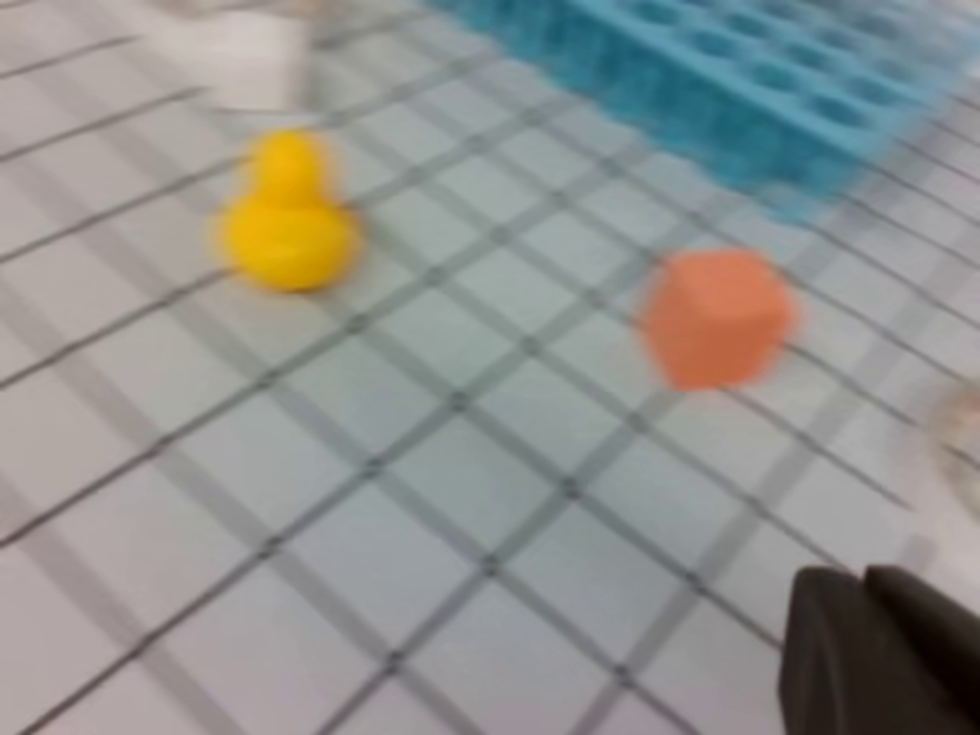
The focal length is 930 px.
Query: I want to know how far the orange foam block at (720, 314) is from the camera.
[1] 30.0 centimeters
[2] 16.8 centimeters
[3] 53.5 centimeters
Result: [1] 30.0 centimeters
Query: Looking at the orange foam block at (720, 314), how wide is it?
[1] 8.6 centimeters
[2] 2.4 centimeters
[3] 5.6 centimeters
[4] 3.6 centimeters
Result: [3] 5.6 centimeters
